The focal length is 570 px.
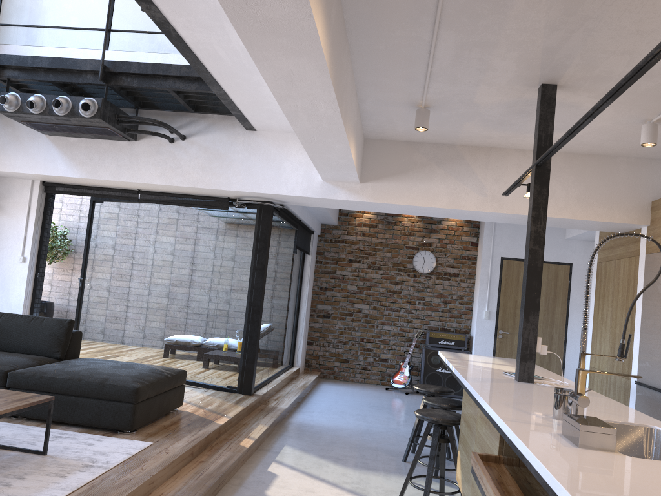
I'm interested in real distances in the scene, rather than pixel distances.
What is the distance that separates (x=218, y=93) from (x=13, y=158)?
270 cm

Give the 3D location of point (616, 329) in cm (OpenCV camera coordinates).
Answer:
(286, 72, 573)

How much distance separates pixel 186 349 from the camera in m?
6.37

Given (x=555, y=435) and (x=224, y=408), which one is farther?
(x=224, y=408)

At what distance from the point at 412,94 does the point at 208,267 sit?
3181mm

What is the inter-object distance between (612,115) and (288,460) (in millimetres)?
3608

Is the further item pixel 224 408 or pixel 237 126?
pixel 237 126

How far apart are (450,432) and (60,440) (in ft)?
8.39

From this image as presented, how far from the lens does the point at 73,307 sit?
950 cm

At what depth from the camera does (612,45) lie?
3.17 metres

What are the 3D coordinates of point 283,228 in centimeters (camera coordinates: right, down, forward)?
(-58, -35, 699)

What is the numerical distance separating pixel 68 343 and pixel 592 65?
14.9ft

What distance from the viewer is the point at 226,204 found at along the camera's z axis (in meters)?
6.12

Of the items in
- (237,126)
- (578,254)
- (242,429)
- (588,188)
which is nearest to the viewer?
(242,429)

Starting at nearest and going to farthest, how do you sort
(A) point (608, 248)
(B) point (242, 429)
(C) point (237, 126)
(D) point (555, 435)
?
(D) point (555, 435) < (B) point (242, 429) < (C) point (237, 126) < (A) point (608, 248)

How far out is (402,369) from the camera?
336 inches

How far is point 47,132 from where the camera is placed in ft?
18.9

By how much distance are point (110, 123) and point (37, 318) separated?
6.09 ft

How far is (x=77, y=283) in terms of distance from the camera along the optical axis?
9.53 m

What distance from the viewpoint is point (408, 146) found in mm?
5480

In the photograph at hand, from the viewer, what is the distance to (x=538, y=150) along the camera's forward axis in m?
3.76

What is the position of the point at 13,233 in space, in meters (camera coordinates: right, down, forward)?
(-3.48, -0.26, 6.28)
